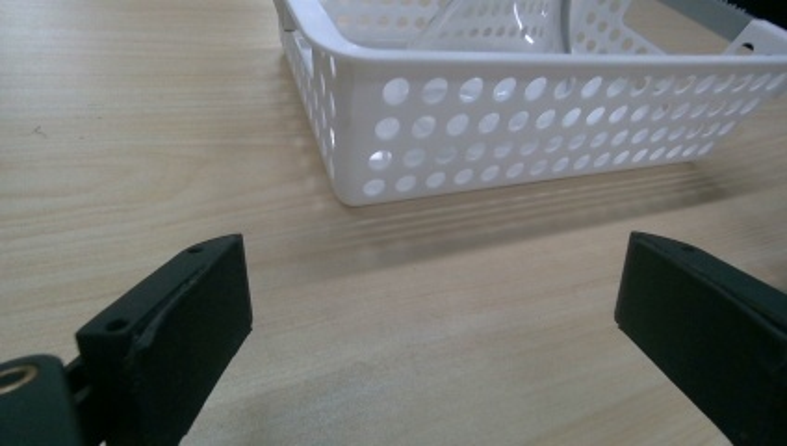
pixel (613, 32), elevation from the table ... 3.4 centimeters
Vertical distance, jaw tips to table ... 4.3 centimeters
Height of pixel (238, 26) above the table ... 0.0 centimeters
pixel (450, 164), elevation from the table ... 2.7 centimeters
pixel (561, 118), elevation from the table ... 4.8 centimeters
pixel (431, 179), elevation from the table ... 1.8 centimeters
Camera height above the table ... 12.9 centimeters
